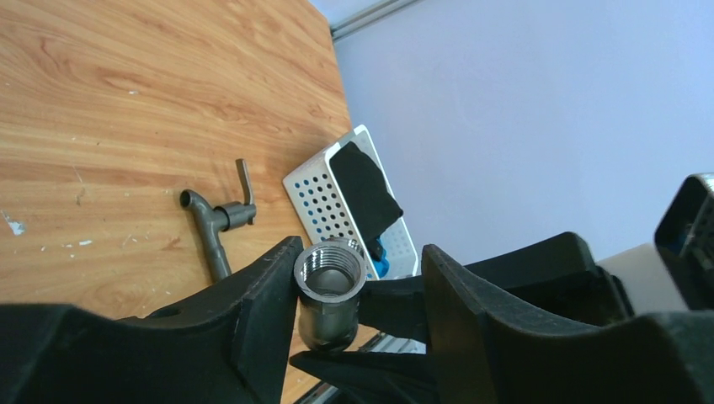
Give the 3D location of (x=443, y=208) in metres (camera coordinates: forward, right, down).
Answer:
(0.824, 0.181, 0.006)

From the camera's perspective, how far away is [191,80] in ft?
1.351

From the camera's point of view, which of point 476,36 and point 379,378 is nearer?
point 379,378

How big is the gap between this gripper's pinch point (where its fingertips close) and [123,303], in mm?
240

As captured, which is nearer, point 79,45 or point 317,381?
point 79,45

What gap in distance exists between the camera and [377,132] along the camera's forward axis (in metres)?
0.889

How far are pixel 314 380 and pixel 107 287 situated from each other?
0.956ft

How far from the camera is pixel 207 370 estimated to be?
2.38 inches

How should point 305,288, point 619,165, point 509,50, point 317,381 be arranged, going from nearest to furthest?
point 305,288, point 317,381, point 619,165, point 509,50

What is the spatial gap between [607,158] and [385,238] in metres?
0.459

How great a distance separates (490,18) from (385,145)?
1.172 ft

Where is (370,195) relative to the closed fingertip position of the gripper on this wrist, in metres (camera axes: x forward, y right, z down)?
(0.457, 0.013, -0.035)

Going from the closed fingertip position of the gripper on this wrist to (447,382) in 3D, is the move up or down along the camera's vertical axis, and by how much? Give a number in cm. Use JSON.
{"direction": "down", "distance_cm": 3.0}

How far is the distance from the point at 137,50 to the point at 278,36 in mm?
308

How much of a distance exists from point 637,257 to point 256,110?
1.561 ft

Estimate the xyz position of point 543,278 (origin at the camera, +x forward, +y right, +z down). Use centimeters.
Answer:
(14.8, 7.4, 3.0)

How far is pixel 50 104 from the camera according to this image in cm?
27.4

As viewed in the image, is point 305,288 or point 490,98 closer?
point 305,288

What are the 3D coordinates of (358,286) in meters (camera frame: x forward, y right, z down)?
(0.129, -0.002, 0.029)

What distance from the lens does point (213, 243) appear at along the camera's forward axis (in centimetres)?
36.2

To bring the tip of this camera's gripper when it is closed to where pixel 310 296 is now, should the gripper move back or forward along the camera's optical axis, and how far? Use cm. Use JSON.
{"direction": "back", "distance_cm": 2.5}

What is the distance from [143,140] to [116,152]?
31 millimetres

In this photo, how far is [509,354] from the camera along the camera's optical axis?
0.192 ft

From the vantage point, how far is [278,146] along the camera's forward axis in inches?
21.27

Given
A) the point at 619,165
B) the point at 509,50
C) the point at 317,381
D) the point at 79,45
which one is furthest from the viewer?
the point at 509,50

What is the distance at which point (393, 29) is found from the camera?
874 mm

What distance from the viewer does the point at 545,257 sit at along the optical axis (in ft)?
0.501
